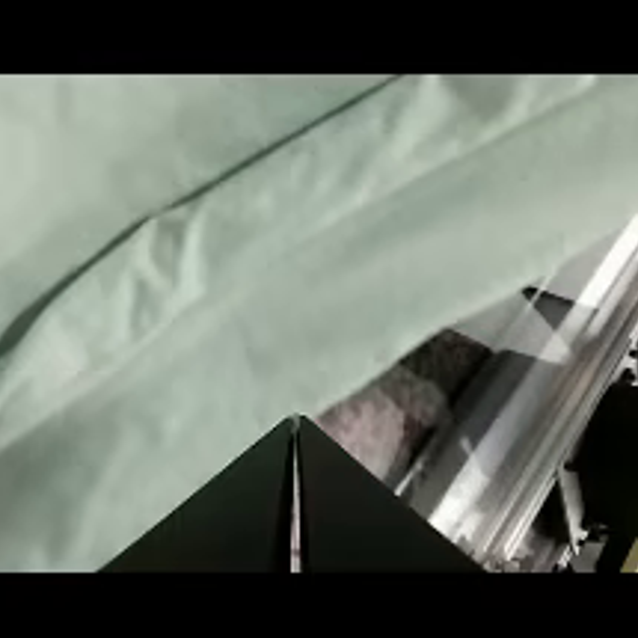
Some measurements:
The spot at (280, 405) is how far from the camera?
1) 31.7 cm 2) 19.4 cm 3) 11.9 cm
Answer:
1
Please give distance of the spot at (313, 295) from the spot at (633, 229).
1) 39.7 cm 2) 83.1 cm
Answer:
1
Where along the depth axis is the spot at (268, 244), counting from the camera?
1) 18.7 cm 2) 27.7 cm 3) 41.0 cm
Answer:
2
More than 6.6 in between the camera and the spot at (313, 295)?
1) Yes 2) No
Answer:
1
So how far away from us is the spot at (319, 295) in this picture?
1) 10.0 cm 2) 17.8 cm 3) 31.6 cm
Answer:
3
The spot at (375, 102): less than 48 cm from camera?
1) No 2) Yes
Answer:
2
